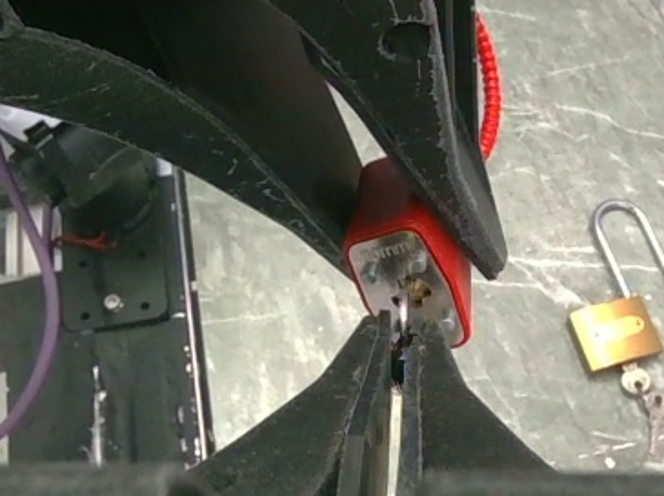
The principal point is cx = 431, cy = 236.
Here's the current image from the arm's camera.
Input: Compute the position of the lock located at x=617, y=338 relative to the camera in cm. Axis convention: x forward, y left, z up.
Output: [55.7, -13.2, -7.2]
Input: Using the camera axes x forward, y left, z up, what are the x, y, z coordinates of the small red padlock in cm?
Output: [15.4, 0.4, -0.6]
